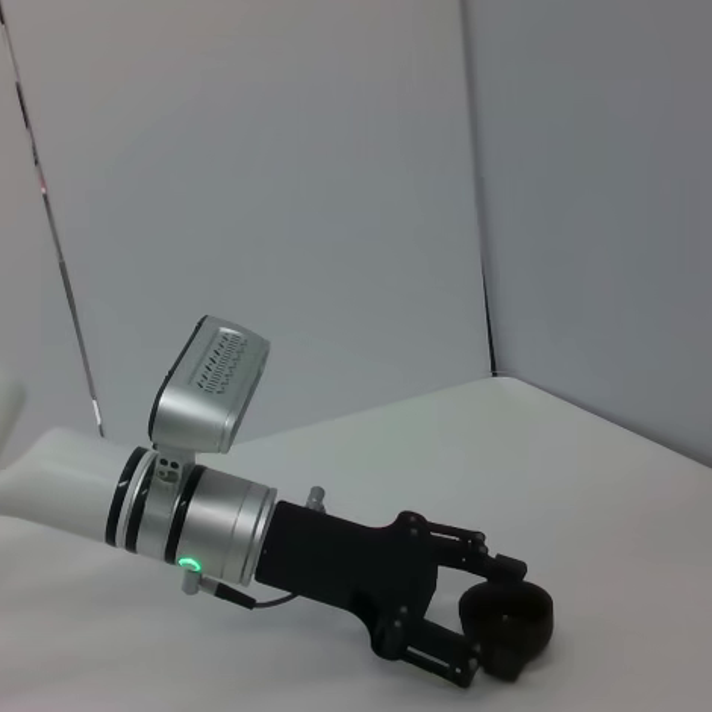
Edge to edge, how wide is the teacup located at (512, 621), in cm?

around 4.6 centimetres

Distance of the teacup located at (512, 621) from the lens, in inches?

around 19.5 inches

